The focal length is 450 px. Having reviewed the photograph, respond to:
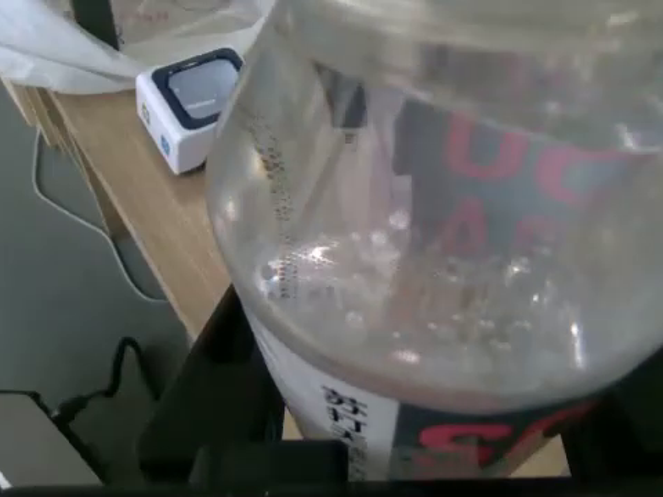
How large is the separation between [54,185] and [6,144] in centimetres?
19.2

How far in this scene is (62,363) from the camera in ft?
3.47

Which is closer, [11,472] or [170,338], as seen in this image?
[11,472]

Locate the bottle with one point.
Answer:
[479,236]

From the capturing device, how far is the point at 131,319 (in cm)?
114.1

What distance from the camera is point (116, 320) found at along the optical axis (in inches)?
44.57

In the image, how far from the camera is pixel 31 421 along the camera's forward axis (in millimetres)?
772

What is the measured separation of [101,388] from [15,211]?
535 millimetres

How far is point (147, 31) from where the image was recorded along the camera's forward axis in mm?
592

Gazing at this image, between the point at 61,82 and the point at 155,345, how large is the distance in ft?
2.50

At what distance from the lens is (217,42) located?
61.5cm

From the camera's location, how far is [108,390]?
1.03m

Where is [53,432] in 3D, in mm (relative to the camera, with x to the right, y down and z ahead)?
(-462, 308, 787)

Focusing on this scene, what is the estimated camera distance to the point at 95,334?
1.11 m

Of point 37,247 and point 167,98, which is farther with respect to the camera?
point 37,247

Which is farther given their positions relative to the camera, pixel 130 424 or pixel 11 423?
pixel 130 424

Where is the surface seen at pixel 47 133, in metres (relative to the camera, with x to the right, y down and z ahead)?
(-0.776, -0.318, 1.295)

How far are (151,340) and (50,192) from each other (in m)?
0.51
